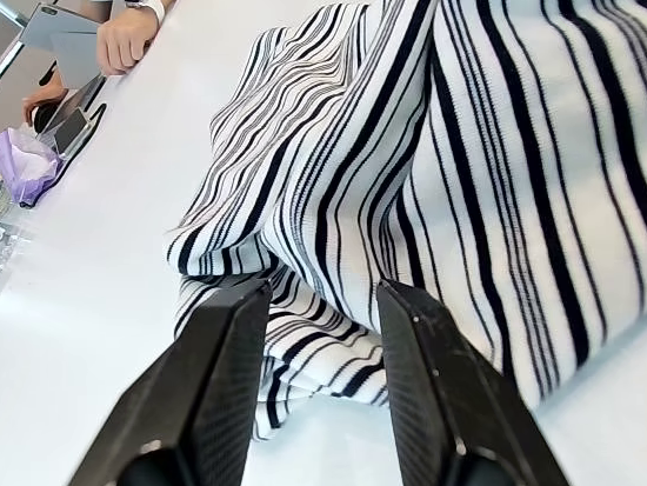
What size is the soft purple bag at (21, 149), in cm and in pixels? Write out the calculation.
Physical span ≈ 11.3 cm
Endpoints: (10, 128), (42, 190)
Span in the image = √((42 - 10)² + (190 - 128)²) = 70 px
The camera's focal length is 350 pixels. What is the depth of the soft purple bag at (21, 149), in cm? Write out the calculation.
Depth = focal length × physical span / span in the image = 350 × 11.3 / 70 = 56.5 cm
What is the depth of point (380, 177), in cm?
13.4
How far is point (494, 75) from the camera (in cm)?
11.2
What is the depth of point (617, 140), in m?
0.103
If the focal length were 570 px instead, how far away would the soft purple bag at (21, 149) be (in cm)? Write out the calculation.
Depth = focal length × physical span / span in the image = 570 × 11.3 / 70 = 92.0 cm
